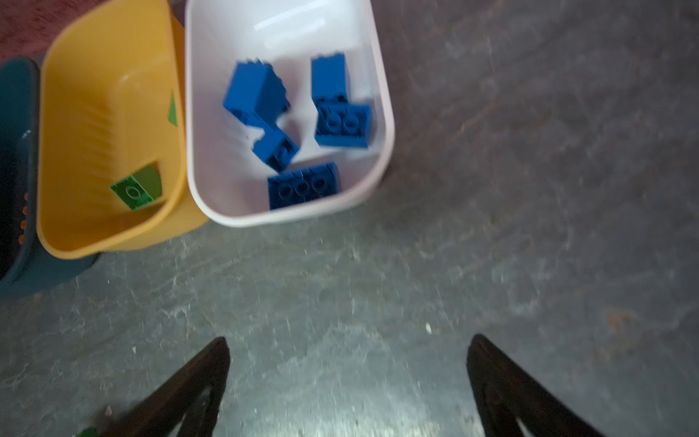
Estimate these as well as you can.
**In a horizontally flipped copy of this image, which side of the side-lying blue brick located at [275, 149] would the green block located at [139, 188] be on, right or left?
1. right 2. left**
1

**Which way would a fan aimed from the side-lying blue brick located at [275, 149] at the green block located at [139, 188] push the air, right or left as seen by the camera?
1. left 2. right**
1

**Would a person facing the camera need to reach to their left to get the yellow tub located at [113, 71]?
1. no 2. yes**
1

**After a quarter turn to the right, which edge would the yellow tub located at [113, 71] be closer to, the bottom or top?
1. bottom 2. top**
2

